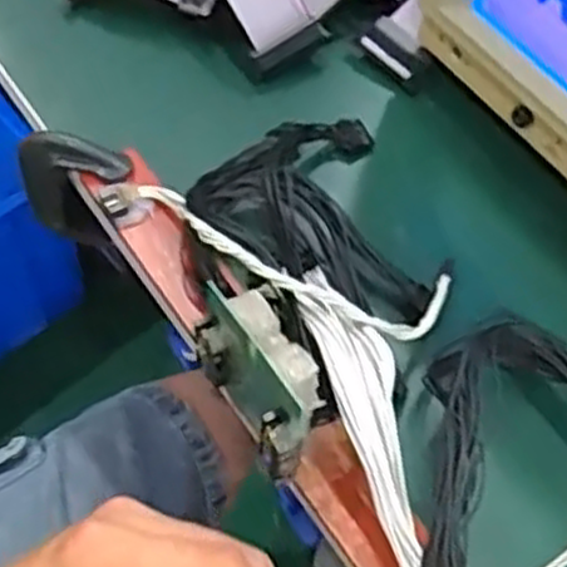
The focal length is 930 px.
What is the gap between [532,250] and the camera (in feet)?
1.524

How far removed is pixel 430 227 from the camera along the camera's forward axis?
47.4cm

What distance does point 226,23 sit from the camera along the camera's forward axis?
50.9cm

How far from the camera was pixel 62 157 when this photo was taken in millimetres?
460

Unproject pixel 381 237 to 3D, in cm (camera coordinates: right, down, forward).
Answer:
(5.0, -2.3, 47.4)

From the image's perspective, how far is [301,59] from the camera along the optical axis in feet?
1.654

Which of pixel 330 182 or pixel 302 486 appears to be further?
pixel 330 182

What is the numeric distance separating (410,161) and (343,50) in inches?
3.04

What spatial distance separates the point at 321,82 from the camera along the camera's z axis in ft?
1.648

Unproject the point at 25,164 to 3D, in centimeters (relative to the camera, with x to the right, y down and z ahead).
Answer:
(-13.2, -6.1, 47.1)

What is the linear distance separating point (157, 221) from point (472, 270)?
0.517ft

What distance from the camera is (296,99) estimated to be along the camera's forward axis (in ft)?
1.639

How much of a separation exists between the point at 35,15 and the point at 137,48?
64mm

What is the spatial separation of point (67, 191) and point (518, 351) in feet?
0.782

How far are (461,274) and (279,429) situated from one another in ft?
0.533

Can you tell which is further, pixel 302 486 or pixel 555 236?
pixel 555 236

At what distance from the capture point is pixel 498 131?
0.485m

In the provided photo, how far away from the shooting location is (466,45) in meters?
0.460

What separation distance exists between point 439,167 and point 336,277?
9.1cm

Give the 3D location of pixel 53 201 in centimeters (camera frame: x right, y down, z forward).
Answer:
(-12.2, -4.4, 49.1)
